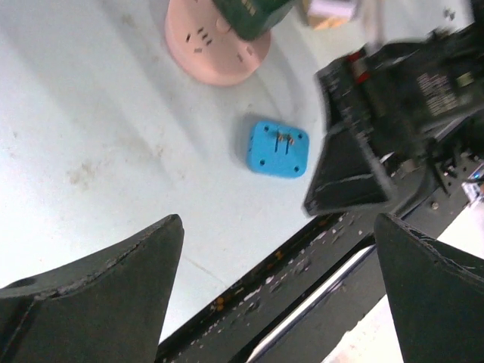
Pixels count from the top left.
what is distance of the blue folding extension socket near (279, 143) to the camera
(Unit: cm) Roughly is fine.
34 cm
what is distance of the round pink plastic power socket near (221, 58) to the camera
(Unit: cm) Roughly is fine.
31 cm
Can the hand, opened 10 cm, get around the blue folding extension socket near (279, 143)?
Yes
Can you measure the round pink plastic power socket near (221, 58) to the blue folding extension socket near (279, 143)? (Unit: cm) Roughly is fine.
10 cm
